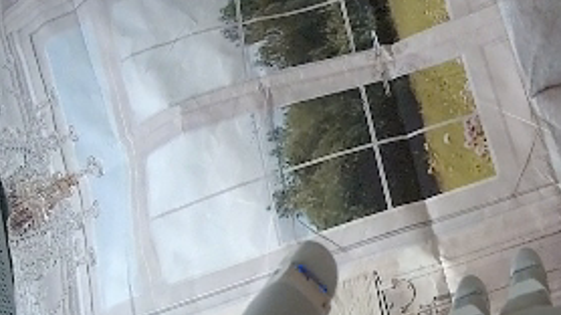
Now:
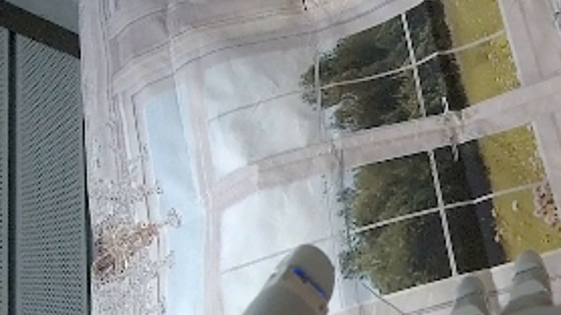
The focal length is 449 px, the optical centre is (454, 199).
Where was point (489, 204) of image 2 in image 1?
[421, 138]
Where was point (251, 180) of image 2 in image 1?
[174, 123]
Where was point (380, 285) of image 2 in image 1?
[317, 222]
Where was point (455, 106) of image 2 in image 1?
[384, 40]
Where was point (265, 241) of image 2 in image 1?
[196, 184]
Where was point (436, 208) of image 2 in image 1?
[370, 144]
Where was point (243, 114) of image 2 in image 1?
[159, 52]
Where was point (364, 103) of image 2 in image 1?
[290, 39]
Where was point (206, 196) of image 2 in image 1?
[127, 142]
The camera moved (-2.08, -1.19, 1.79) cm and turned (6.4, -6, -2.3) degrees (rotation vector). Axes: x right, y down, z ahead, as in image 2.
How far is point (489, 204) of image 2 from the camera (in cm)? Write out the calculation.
Match in image 1: (421, 138)
Lens distortion: small
Corrected for the turn = (421, 138) rotated by (-6.4, 6, 2.3) degrees = (470, 188)
Disparity in x = 470 - 489 = -19 px
Pixels from centre = 470 - 454 = 16 px
Depth = (focal length · move right - pixels from centre · move ahead) / disparity = (449 · (-2.08) - 16 · 1.79) / (-19) = (-933.92 - 28.64) / (-19) = -962.56 / (-19) = 50.7 cm
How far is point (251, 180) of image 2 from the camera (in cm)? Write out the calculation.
Match in image 1: (174, 123)
Lens distortion: small, but non-square pixels can throw off triangulation
Depth ≈ 55.2 cm
